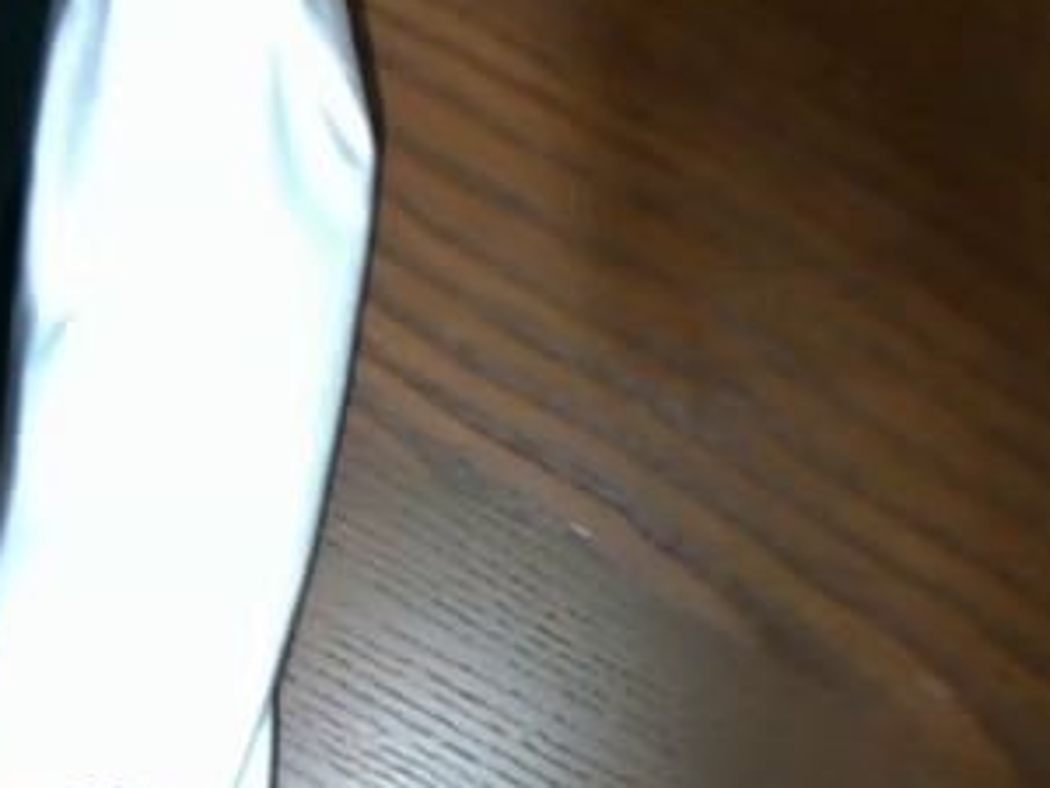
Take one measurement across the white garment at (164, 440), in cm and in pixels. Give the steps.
Physical size ≈ 5.8 cm
Edge pixels: (19, 420), (327, 464)
Apparent size = √((327 − 19)² + (464 − 420)²) = 311 px
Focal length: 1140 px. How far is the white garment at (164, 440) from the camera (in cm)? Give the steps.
Depth = focal length × physical size ÷ apparent size = 1140 × 5.8 ÷ 311 = 21.3 cm
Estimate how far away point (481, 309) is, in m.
0.22
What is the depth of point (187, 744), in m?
0.23
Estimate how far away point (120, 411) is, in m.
0.21
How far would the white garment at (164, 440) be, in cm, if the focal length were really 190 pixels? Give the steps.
Depth = focal length × physical size ÷ apparent size = 190 × 5.8 ÷ 311 = 3.5 cm
